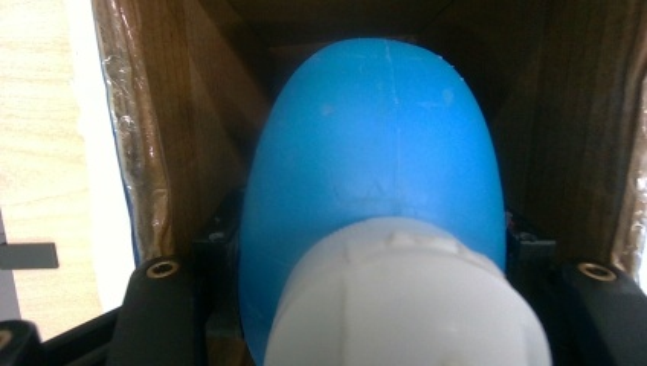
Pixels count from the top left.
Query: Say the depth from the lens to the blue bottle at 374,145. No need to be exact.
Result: ~3 inches.
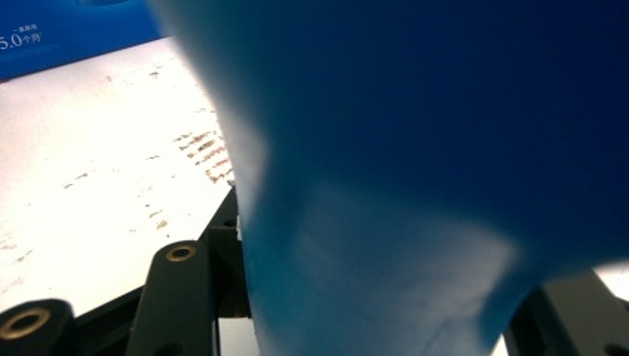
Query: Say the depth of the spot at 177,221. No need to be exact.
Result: ~7 inches.
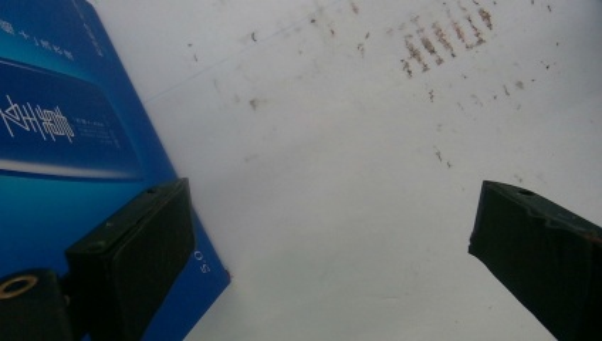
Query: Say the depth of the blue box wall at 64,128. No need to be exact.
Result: ~6 inches.
